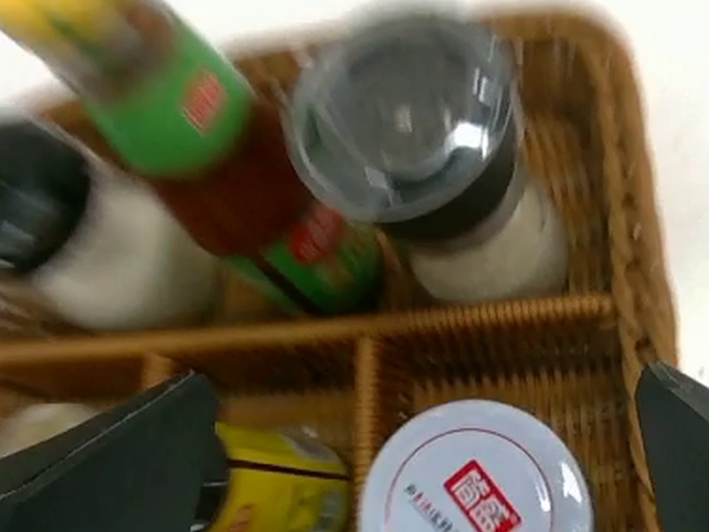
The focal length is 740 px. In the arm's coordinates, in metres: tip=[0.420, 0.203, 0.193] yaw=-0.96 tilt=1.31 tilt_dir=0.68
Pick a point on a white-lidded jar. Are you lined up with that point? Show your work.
White-lidded jar: pixel (476, 519)
Spot straight below the gripper: (482, 445)
Offset right in the picture ≈ -0.002 m
Offset up in the picture ≈ -0.018 m
Picture right, in the arm's axes = (cos(yaw), sin(yaw)) = (cos(-0.96), sin(-0.96)) = (0.574, -0.819)
Picture up, in the arm's axes = (-sin(yaw), cos(yaw)) = (0.819, 0.574)
Move = offset right · picture right + offset up · picture up = -0.002 · (0.574, -0.819) + (-0.018) · (0.819, 0.574) = (-0.016, -0.009) m
Target = tip + move = (0.420, 0.203) + (-0.016, -0.009) = (0.404, 0.194) m
Length of the move = √((-0.016)² + (-0.009)²) = 0.018 m
Lined up (within 0.02 m)? 0.018 < 0.02, so yes
